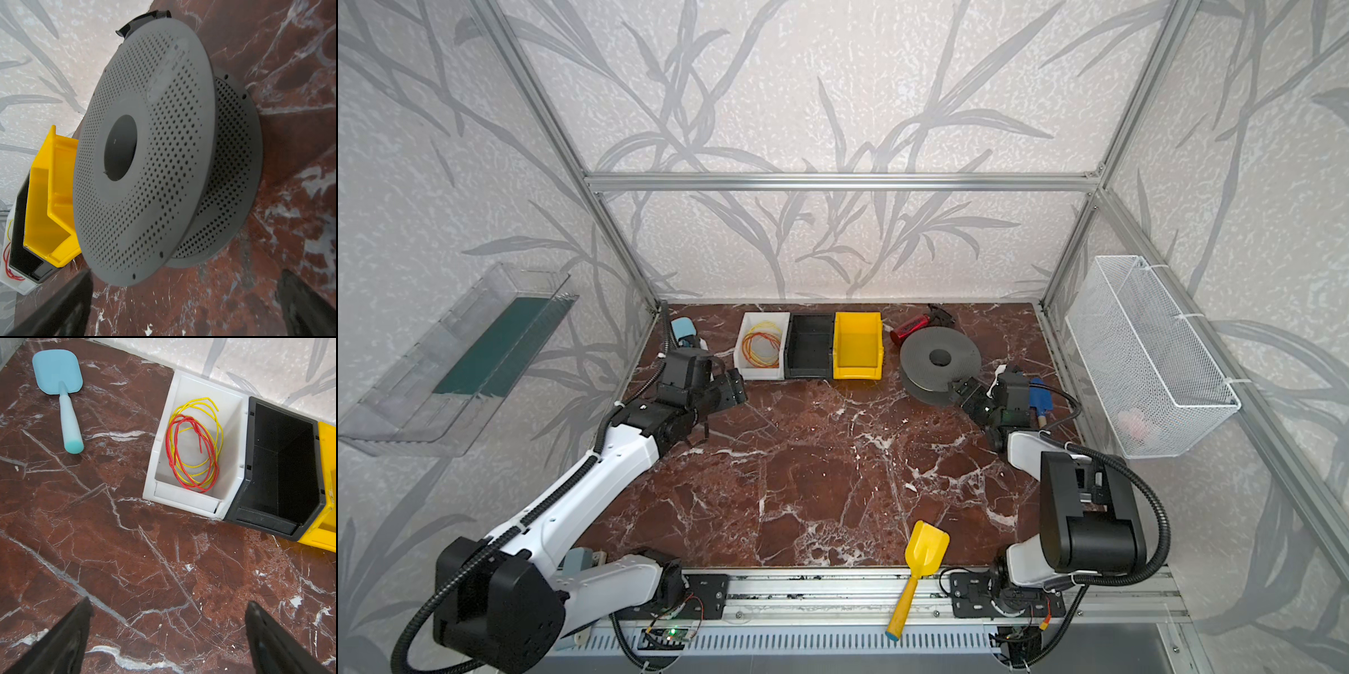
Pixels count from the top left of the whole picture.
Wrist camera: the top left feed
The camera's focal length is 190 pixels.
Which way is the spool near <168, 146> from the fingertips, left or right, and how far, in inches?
0.3 left
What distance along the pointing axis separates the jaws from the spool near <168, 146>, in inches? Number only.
2.1
